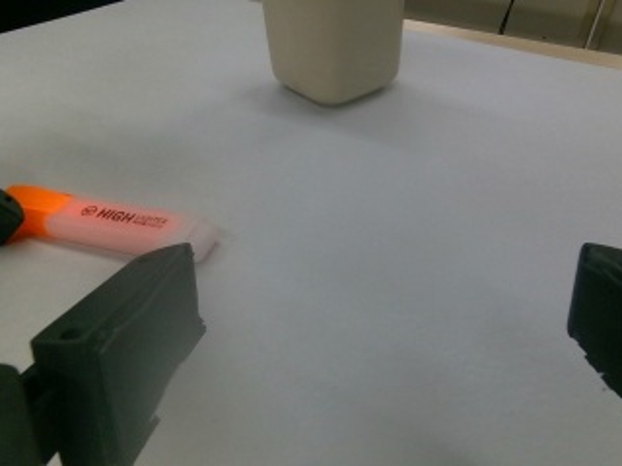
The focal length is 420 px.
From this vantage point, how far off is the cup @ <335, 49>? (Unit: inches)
10.8

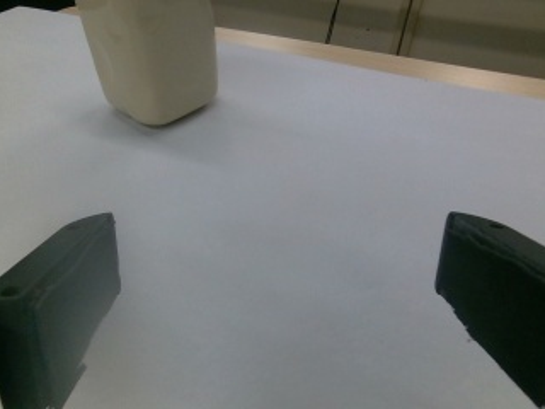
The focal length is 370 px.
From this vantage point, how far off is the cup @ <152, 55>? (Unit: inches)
9.9

